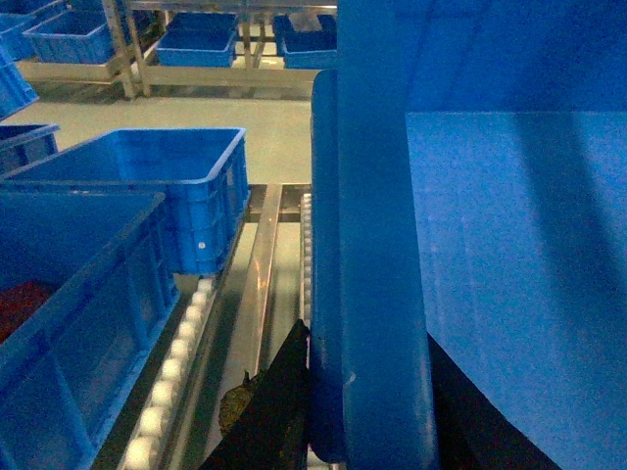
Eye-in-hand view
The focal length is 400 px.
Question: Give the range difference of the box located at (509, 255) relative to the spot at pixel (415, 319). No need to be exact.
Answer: 172 millimeters.

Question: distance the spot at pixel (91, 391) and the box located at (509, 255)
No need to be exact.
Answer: 378 millimeters.

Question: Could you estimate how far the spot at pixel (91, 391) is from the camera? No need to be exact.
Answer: 369 millimeters.

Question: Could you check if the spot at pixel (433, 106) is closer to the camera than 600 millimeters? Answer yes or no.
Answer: Yes.

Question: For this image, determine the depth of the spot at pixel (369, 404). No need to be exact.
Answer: 66 millimeters.

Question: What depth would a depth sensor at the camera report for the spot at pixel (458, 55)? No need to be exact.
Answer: 229 millimeters.

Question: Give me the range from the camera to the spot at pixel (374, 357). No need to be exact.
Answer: 68 millimeters.

